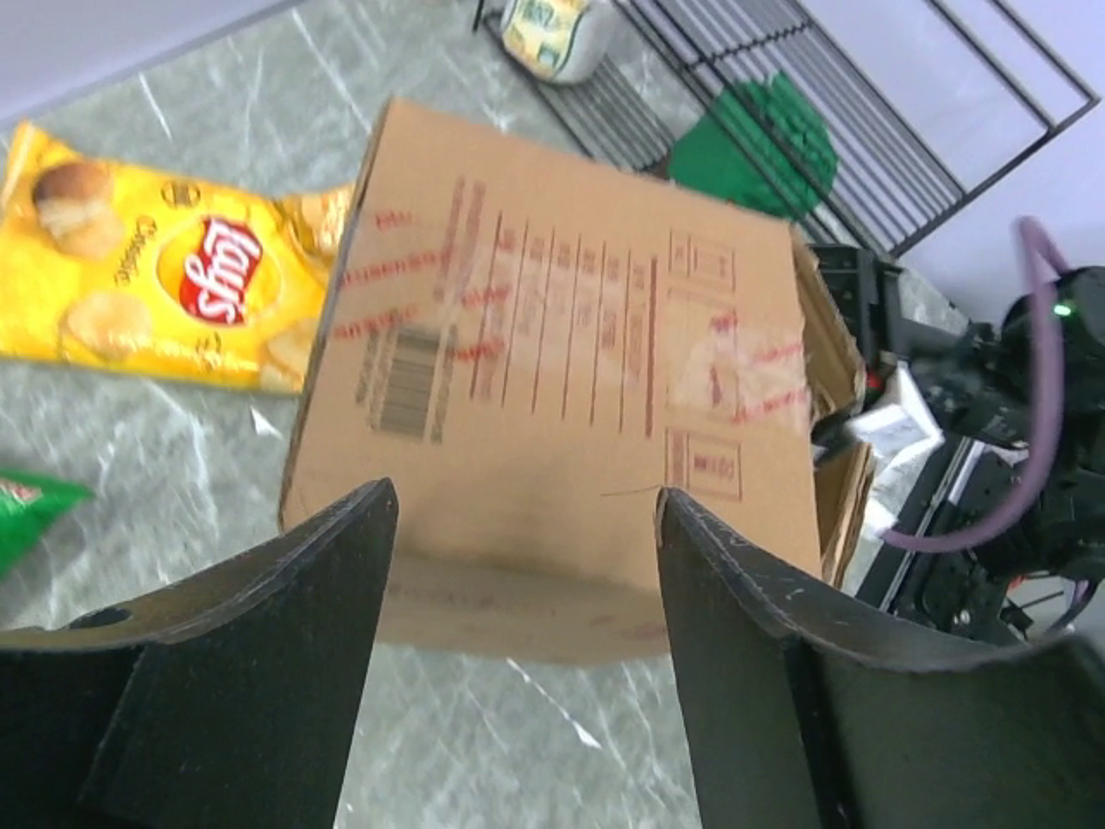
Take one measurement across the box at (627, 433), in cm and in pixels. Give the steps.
True size ≈ 18.2 cm
Edge pixels: (314, 349), (813, 483)
Size in pixels = √((813 − 314)² + (483 − 349)²) = 517 px
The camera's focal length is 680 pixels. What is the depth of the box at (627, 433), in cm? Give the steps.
Distance = focal length × true size ÷ size in pixels = 680 × 18.2 ÷ 517 = 23.9 cm
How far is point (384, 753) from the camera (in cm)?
40.6
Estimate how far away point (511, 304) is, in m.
0.237
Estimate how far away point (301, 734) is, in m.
0.096
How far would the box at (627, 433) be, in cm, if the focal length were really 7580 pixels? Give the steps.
Distance = focal length × true size ÷ size in pixels = 7580 × 18.2 ÷ 517 = 266.8 cm
